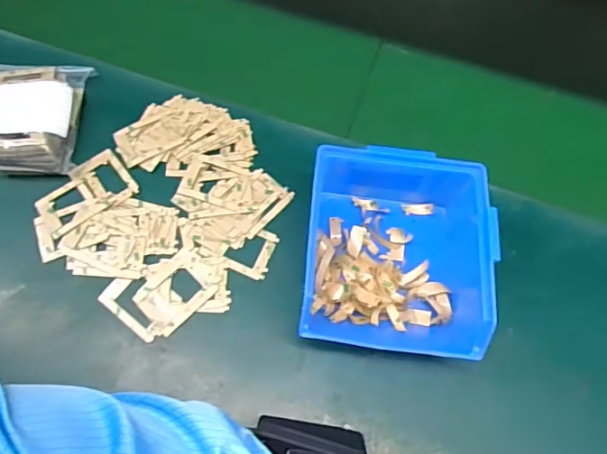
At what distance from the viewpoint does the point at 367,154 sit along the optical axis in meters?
0.373

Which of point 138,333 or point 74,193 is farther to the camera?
point 74,193

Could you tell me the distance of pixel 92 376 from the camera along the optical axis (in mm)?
365

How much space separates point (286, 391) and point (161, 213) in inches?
6.50

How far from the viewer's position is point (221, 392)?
1.187ft

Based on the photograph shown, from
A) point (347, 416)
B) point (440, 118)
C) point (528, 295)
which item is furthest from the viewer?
point (440, 118)

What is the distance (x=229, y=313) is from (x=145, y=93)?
24.3 cm

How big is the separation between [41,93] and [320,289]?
27.6 centimetres

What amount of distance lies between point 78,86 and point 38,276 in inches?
6.49

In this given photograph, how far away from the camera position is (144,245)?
1.283 feet

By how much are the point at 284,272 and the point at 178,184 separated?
0.114 meters

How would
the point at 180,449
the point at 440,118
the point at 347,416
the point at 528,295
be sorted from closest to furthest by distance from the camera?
the point at 180,449 → the point at 347,416 → the point at 528,295 → the point at 440,118

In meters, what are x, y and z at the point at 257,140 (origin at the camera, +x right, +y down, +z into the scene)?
(-0.040, -0.074, 0.438)

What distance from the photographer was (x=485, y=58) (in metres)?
0.674

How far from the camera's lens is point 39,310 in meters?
0.374

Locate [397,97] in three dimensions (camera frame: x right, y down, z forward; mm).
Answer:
(85, -118, 470)

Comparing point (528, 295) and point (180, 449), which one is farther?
point (528, 295)

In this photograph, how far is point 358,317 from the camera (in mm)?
377

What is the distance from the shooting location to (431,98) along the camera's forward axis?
1.525 feet

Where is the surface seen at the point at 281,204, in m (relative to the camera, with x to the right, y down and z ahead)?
(-0.018, -0.019, 0.418)

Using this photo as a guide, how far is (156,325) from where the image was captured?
37.3 cm

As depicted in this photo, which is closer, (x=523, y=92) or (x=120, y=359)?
(x=120, y=359)

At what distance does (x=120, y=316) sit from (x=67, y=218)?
9.2cm
